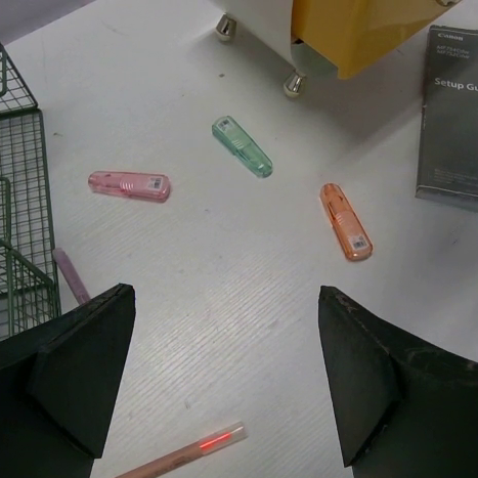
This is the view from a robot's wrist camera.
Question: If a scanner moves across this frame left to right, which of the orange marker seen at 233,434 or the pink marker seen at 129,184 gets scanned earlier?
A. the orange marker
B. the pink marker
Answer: B

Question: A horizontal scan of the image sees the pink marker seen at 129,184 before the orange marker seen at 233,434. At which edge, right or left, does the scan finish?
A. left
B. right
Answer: B

